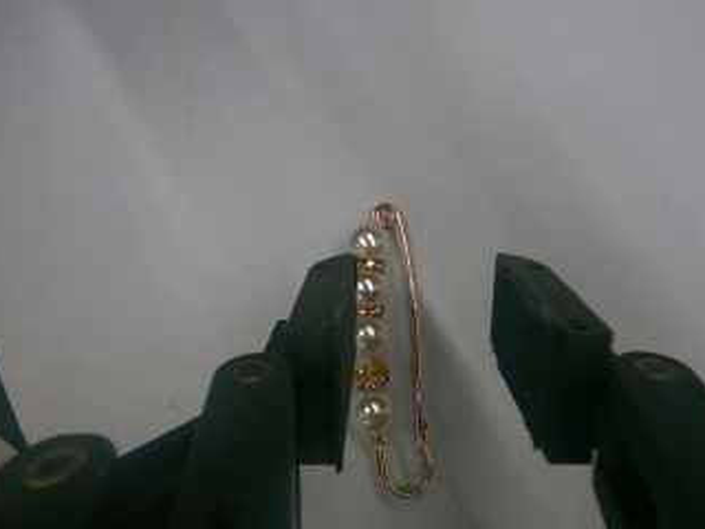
**Please give distance of the spot at <302, 56> from the spot at <327, 71>. [inches] Digits only.**
0.4

**What's the depth to the spot at <529, 492>? [inches] Digits only.**
4.7

**The spot at <340, 208> is how far from the spot at <190, 386>? [inches] Digits only.**
2.5

